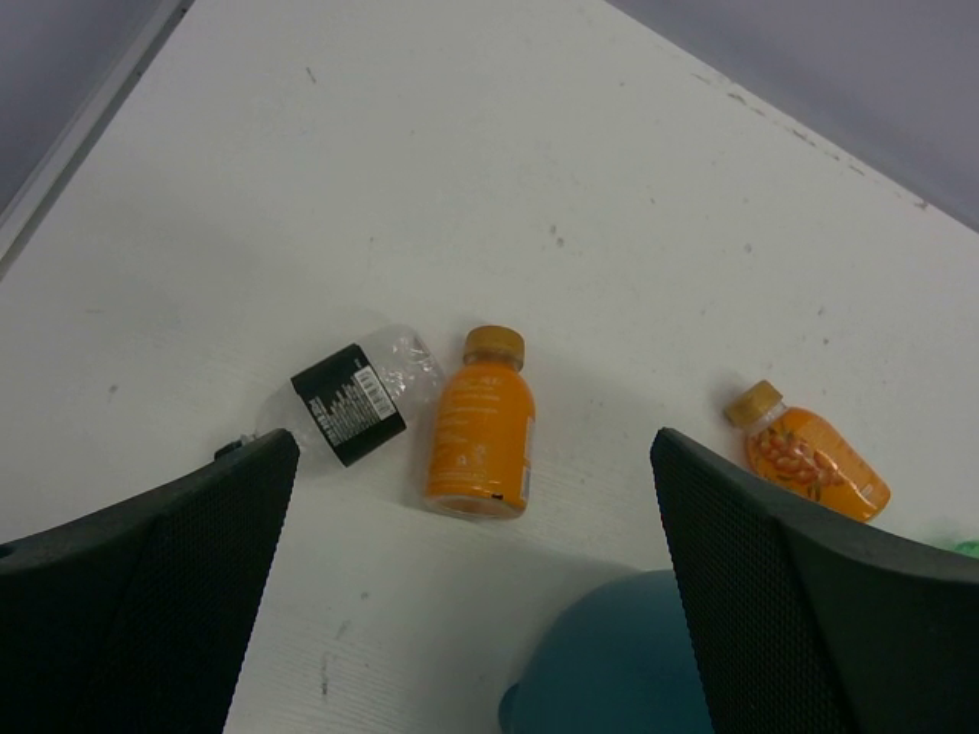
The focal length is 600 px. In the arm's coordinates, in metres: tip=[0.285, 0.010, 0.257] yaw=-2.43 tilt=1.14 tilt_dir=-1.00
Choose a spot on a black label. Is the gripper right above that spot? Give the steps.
Black label: pixel (344, 396)
Where the gripper would land: (362, 511)
Gap right in the image: about -0.020 m
Gap up in the image: about 0.059 m
Image right, in the arm's axes = (cos(yaw), sin(yaw)) = (cos(-2.43), sin(-2.43)) = (-0.757, -0.653)
Image up, in the arm's axes = (-sin(yaw), cos(yaw)) = (0.653, -0.757)
Move = gap right * image right + gap up * image up = -0.020 * (-0.757, -0.653) + 0.059 * (0.653, -0.757) = (0.054, -0.032) m
Target = tip + move = (0.285, 0.010) + (0.054, -0.032) = (0.339, -0.022) m
Length of the move = sqrt(0.054^2 + (-0.032)^2) = 0.063 m
Lined up (within 0.02 m)? 0.063 >= 0.02, so no
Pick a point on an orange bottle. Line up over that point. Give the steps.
Orange bottle: pixel (793, 447)
Where the gripper would land: (362, 511)
Gap right in the image: about 0.293 m
Gap up in the image: about 0.047 m
Image right, in the arm's axes = (cos(yaw), sin(yaw)) = (cos(-2.43), sin(-2.43)) = (-0.757, -0.653)
Image up, in the arm's axes = (-sin(yaw), cos(yaw)) = (0.653, -0.757)
Move = gap right * image right + gap up * image up = 0.293 * (-0.757, -0.653) + 0.047 * (0.653, -0.757) = (-0.191, -0.227) m
Target = tip + move = (0.285, 0.010) + (-0.191, -0.227) = (0.094, -0.217) m
Length of the move = sqrt((-0.191)^2 + (-0.227)^2) = 0.297 m
Lined up to begin with (within 0.02 m)? 0.297 >= 0.02, so no
